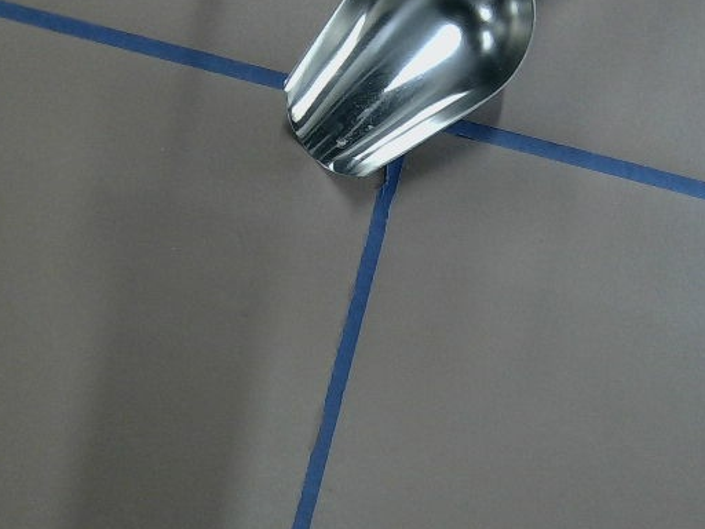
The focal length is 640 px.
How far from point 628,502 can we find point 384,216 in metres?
0.223

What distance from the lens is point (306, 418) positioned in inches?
14.84

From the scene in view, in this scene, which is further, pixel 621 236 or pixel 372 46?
pixel 621 236

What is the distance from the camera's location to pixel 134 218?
0.372m

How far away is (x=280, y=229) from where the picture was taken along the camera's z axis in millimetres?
374

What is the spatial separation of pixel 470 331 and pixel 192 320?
164 mm

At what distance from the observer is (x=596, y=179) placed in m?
0.376

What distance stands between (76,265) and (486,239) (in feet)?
0.790

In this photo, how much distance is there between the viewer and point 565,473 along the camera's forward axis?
14.96 inches

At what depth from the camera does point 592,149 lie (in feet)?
1.234

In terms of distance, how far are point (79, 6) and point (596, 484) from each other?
1.362 feet

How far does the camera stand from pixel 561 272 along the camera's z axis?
37.7cm

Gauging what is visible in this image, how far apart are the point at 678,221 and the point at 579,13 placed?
13.8 cm

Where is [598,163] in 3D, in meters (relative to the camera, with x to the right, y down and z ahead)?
(0.146, -0.060, 0.376)

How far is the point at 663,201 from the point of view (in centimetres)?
37.7

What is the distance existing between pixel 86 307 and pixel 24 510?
0.402 ft

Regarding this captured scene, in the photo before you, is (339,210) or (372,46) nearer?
(372,46)

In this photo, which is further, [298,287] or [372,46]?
[298,287]

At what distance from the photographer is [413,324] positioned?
0.377 m

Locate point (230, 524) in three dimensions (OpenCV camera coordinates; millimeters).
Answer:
(-71, 151, 377)

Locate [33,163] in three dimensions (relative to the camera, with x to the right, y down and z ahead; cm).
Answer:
(-18.5, -5.9, 37.1)
